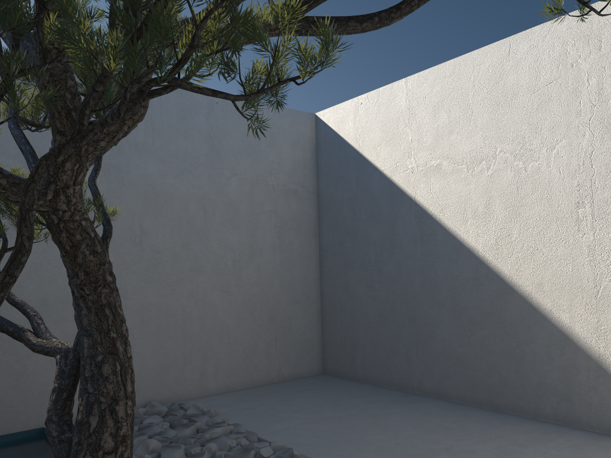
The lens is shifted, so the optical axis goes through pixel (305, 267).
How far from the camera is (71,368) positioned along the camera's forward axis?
1.41 meters

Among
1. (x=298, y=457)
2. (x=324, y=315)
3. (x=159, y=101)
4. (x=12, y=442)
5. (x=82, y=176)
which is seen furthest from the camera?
(x=324, y=315)

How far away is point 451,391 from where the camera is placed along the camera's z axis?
430 cm

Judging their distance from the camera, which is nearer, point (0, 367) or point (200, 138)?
point (0, 367)

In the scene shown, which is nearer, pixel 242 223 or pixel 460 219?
pixel 460 219

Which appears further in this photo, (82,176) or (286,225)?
(286,225)

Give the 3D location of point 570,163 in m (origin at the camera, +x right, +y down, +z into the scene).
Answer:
(1.76, -0.69, 3.51)

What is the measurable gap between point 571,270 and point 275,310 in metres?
2.71

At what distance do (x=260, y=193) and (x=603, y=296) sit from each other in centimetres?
307

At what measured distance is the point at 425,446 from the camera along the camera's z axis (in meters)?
3.24

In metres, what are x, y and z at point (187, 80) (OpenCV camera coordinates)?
(-0.16, -0.25, 0.71)

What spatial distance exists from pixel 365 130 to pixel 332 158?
0.52m

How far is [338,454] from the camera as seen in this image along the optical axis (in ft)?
10.3

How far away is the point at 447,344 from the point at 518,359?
62 centimetres

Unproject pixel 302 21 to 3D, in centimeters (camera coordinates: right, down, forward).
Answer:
(-1, -45, 96)

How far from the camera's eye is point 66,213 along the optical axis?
4.33ft

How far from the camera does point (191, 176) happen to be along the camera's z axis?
15.4 ft

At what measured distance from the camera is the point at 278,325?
525cm

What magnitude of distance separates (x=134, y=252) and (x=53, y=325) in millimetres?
834

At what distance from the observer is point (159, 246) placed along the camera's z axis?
450 centimetres

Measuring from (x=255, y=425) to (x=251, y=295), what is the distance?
154cm

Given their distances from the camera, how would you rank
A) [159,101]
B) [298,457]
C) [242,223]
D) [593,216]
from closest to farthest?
1. [298,457]
2. [593,216]
3. [159,101]
4. [242,223]

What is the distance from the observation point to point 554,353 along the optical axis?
363 centimetres
